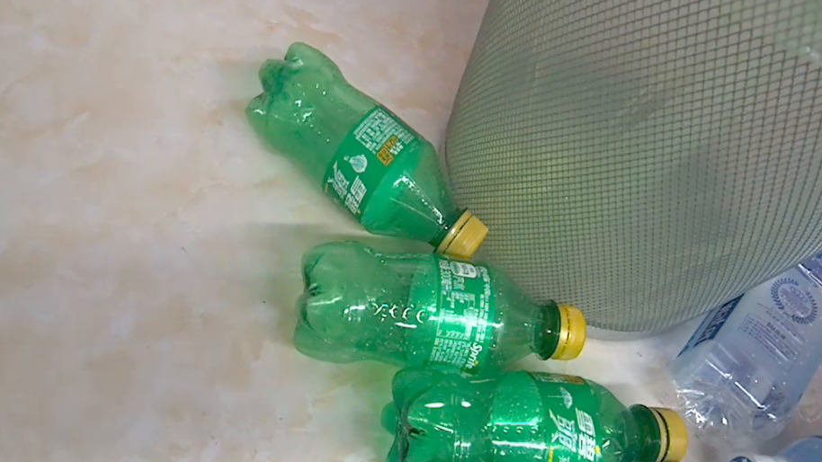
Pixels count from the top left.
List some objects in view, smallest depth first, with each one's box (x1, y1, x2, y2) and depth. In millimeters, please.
1. green plastic bottle: [294, 241, 586, 374], 307 mm
2. green plastic bottle: [246, 43, 487, 260], 340 mm

